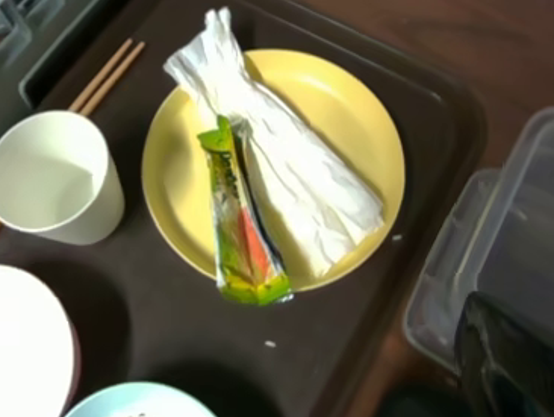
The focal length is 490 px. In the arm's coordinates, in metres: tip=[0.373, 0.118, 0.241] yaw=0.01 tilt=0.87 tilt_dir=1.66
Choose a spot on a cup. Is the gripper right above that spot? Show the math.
Cup: at (53, 190)
Where the gripper would land: (244, 371)
Offset right in the picture ~ -0.132 m
Offset up in the picture ~ 0.117 m
Picture right, in the arm's axes = (cos(yaw), sin(yaw)) = (cos(0.01), sin(0.01)) = (1.000, 0.010)
Picture up, in the arm's axes = (-sin(yaw), cos(yaw)) = (-0.010, 1.000)
Move = offset right * picture right + offset up * picture up = -0.132 * (1.000, 0.010) + 0.117 * (-0.010, 1.000) = (-0.133, 0.116) m
Target = tip + move = (0.373, 0.118) + (-0.133, 0.116) = (0.240, 0.234) m
Length of the move = sqrt((-0.133)**2 + 0.116**2) = 0.176 m
Lined up (within 0.02 m)? 0.176 >= 0.02, so no
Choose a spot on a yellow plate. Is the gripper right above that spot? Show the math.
Yellow plate: at (332, 102)
Where the gripper would land: (244, 371)
Offset right in the picture ~ 0.073 m
Offset up in the picture ~ 0.190 m
Picture right, in the arm's axes = (cos(yaw), sin(yaw)) = (cos(0.01), sin(0.01)) = (1.000, 0.010)
Picture up, in the arm's axes = (-sin(yaw), cos(yaw)) = (-0.010, 1.000)
Move = offset right * picture right + offset up * picture up = 0.073 * (1.000, 0.010) + 0.190 * (-0.010, 1.000) = (0.071, 0.191) m
Target = tip + move = (0.373, 0.118) + (0.071, 0.191) = (0.444, 0.309) m
Length of the move = sqrt(0.071**2 + 0.191**2) = 0.204 m
Lined up (within 0.02 m)? 0.204 >= 0.02, so no
